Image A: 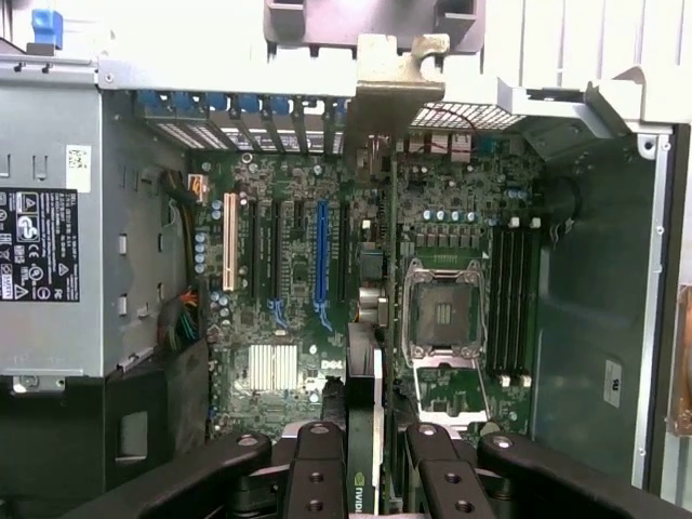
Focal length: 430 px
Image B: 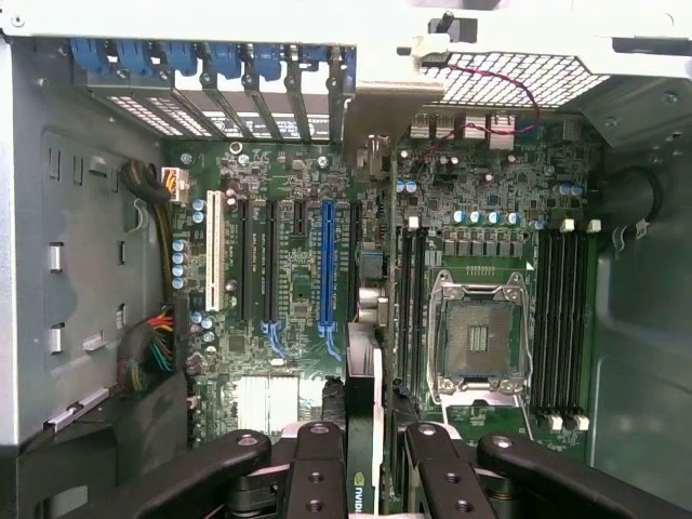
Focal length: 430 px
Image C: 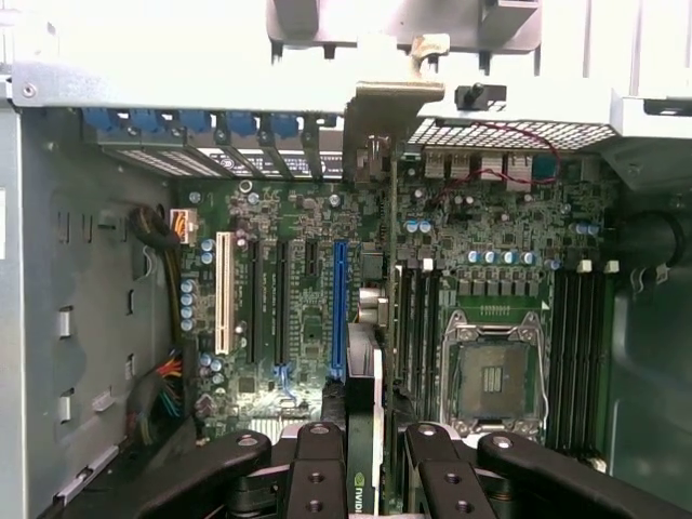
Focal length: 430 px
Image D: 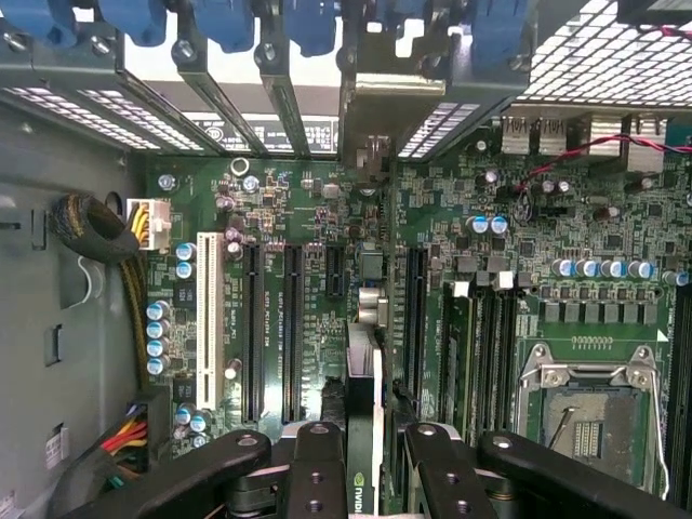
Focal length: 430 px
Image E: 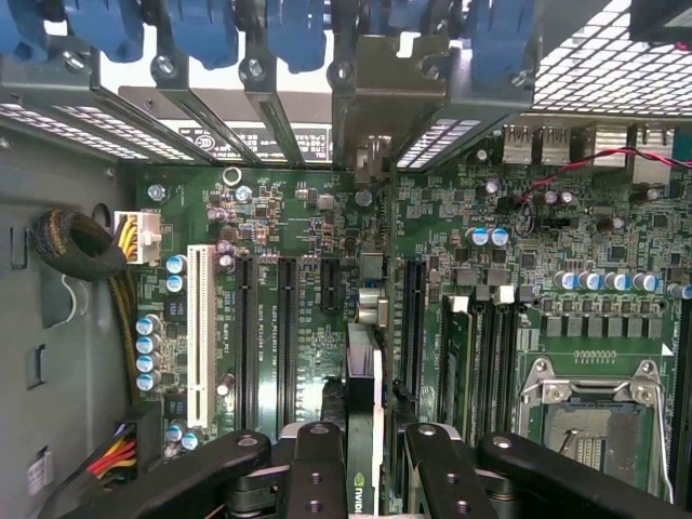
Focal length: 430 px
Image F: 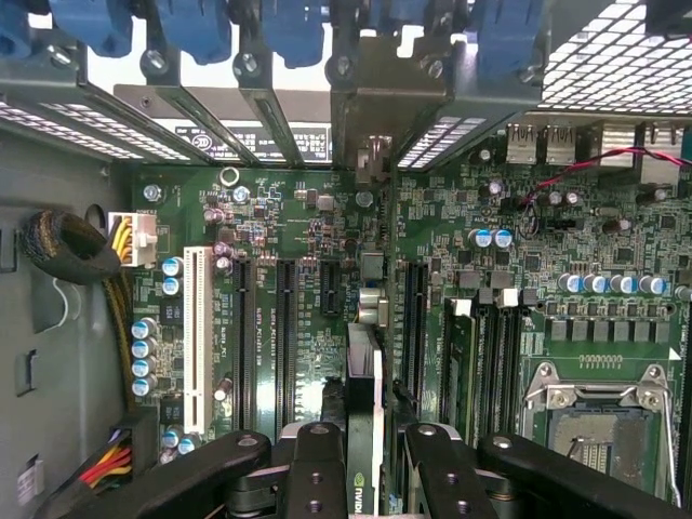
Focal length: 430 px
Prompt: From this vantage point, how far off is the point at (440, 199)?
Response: ~20.4 cm.

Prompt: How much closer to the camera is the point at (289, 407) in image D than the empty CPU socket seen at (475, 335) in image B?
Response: 10.4 cm.

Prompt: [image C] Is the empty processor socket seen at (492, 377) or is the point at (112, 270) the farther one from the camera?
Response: The empty processor socket seen at (492, 377).

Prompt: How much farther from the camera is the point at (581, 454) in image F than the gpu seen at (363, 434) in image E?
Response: 7.8 cm.

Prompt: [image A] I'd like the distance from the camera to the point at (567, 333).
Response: ~35.5 cm.

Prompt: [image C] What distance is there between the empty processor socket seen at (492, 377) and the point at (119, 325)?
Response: ~25.4 cm.

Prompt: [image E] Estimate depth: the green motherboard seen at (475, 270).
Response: ~20.9 cm.

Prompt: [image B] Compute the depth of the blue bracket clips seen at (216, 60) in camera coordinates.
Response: ~19.0 cm.

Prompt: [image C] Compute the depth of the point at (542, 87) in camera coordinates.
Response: ~15.9 cm.

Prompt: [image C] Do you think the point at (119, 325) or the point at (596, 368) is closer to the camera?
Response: The point at (119, 325).

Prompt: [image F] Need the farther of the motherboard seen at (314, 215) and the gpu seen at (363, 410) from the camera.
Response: The motherboard.

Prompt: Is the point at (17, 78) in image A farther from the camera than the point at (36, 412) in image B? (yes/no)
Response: Yes.

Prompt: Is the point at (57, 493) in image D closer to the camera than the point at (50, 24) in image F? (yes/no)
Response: No.

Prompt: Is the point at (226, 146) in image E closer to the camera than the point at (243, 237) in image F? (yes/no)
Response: Yes.

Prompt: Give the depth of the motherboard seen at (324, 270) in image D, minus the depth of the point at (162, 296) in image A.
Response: -11.7 cm.

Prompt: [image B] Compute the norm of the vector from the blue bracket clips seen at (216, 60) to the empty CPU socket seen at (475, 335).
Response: ~25.1 cm.

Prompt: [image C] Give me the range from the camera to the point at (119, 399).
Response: ~23.8 cm.

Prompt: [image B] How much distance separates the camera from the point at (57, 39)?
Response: ~18.9 cm.

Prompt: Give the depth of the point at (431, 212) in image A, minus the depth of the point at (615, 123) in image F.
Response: 21.6 cm.

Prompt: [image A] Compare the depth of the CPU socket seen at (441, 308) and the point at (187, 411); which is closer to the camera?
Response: The point at (187, 411).

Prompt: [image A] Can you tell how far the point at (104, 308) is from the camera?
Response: ~24.5 cm.

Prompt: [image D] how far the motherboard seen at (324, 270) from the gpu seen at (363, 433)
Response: ~10.1 cm.

